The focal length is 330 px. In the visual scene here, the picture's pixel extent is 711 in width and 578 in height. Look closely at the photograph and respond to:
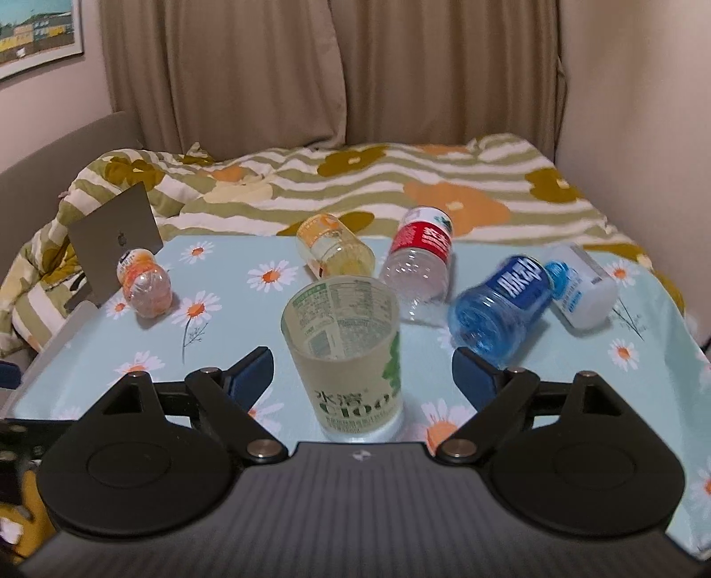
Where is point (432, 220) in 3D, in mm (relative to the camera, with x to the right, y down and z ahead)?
(74, -54, 333)

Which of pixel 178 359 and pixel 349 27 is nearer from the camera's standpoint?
pixel 178 359

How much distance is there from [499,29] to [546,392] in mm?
1573

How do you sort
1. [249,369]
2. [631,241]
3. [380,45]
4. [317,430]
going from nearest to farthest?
[249,369] < [317,430] < [631,241] < [380,45]

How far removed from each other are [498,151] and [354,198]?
26.93 inches

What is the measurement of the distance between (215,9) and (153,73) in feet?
1.45

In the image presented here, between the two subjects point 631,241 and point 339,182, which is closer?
point 631,241

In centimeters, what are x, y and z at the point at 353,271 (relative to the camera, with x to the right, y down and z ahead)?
(-0.7, -0.1, 32.4)

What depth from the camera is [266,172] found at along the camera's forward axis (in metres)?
1.19

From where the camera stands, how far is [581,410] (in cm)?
6.4

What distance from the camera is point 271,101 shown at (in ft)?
4.24

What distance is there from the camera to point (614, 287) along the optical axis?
0.24 m

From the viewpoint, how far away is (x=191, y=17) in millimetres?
1061

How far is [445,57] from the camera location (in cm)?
116.7

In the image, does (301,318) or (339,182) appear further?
(339,182)

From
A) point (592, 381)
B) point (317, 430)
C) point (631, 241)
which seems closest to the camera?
point (592, 381)

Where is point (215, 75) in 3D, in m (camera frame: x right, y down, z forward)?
(-0.684, -0.932, 1.256)

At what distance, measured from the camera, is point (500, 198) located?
0.87m

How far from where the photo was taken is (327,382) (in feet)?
0.53

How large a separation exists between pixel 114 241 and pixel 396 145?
101.6 centimetres

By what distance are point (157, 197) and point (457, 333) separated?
1086 millimetres

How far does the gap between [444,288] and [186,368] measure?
0.25m

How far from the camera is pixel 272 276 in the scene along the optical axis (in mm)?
373
